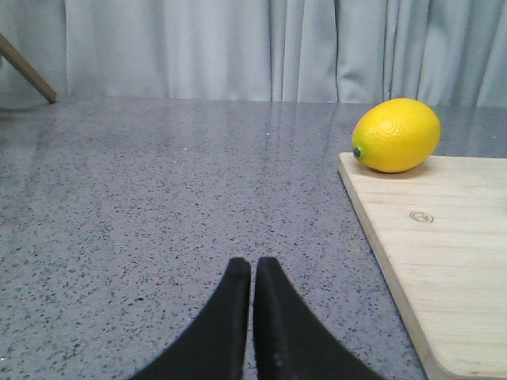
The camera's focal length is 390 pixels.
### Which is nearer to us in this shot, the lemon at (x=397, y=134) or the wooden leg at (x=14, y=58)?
lemon

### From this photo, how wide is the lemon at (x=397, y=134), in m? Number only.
0.078

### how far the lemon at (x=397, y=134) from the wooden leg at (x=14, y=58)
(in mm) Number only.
531

